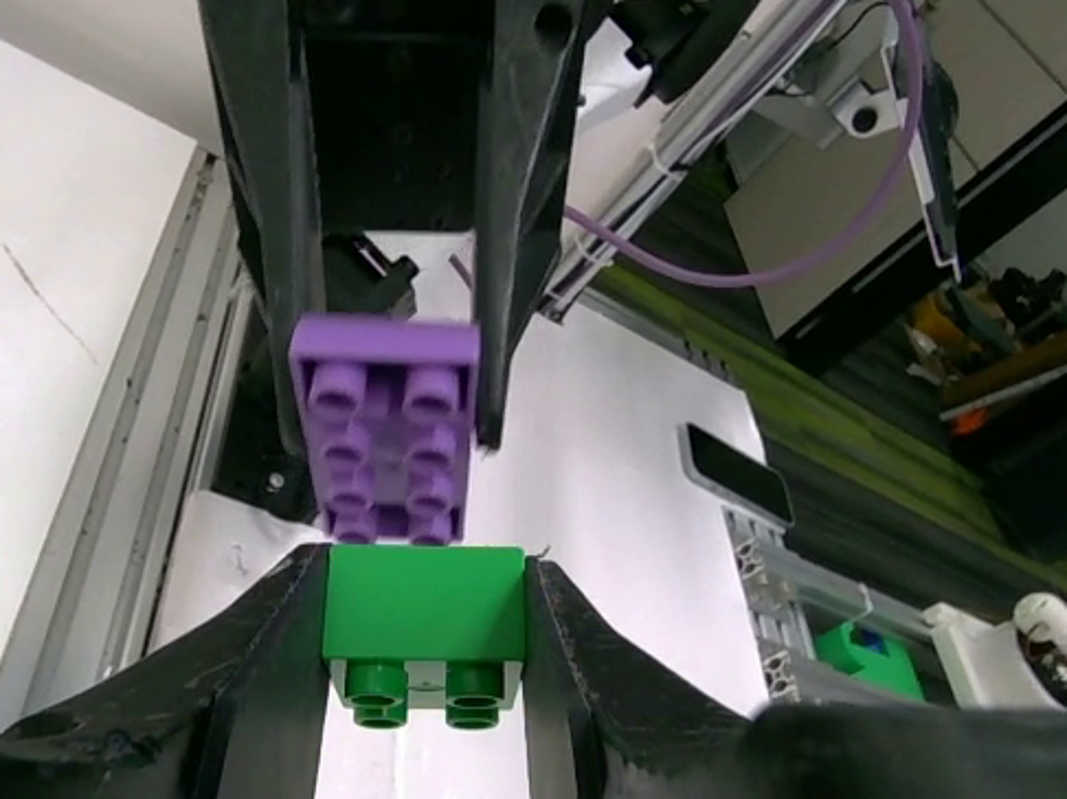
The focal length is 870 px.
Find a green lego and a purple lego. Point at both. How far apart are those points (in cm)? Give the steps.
Green lego: at (424, 622), depth ≈ 13.5 cm
Purple lego: at (385, 387), depth ≈ 15.4 cm
Gap across the image ≈ 4.0 cm
Depth gap = 15.4 − 13.5 = 1.9 cm
Straight-line distance = √(gap across the image² + depth gap²) = √(4.0² + 1.9²) = 4.4 cm
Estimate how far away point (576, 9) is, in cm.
15.9
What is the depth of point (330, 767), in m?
0.473
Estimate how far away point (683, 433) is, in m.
0.882
